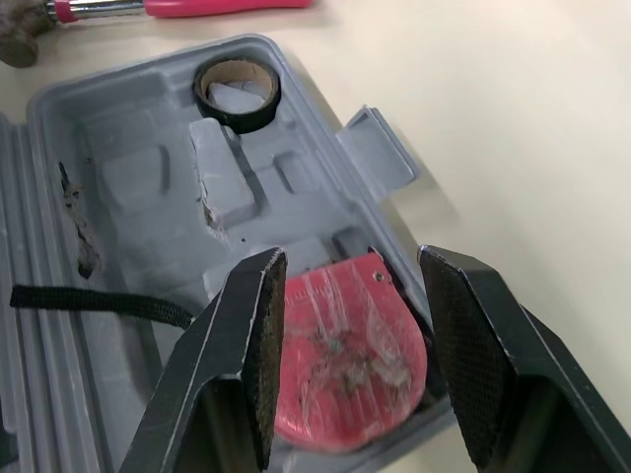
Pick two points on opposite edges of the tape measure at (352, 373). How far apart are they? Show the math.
Actual span ≈ 6.5 cm
Edges: (346, 451), (362, 256)
Apparent span = sqrt((362 - 346)^2 + (451 - 256)^2) = 196 px
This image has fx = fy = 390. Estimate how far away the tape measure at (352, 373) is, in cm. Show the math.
Depth = focal length * actual span / apparent span = 390 * 6.5 / 196 = 12.9 cm
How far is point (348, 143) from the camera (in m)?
0.169
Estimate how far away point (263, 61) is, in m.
0.197
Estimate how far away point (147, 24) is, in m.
0.226
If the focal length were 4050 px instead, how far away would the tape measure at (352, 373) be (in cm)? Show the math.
Depth = focal length * actual span / apparent span = 4050 * 6.5 / 196 = 134.3 cm
